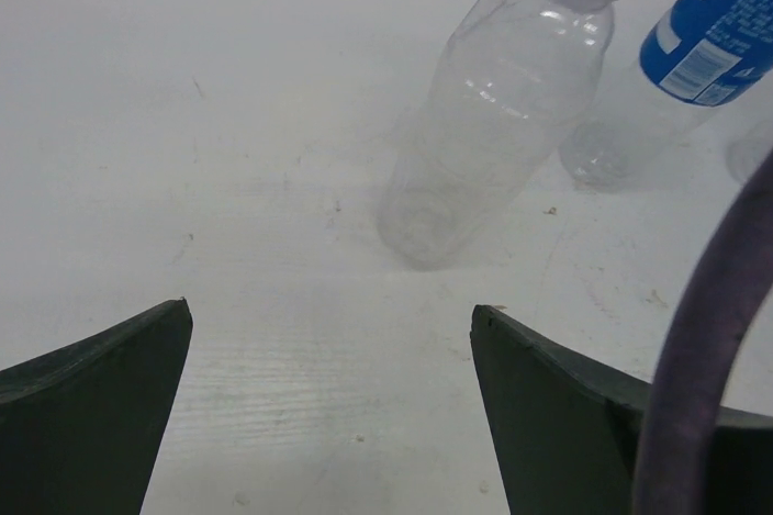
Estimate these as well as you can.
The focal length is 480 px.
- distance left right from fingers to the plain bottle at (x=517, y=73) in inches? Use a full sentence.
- Measured left/right from the fingertips, the plain bottle at (x=517, y=73) sits 2.7 inches right.
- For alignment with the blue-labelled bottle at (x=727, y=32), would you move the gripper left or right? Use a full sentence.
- Relative to my fingers, the blue-labelled bottle at (x=727, y=32) is on my right.
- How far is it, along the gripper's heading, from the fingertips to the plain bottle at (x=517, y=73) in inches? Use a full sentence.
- Along where the gripper points, the separation between its tips and the plain bottle at (x=517, y=73) is 3.4 inches.
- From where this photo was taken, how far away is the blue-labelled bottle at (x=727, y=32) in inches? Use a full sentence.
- The blue-labelled bottle at (x=727, y=32) lies at roughly 9.4 inches from the camera.
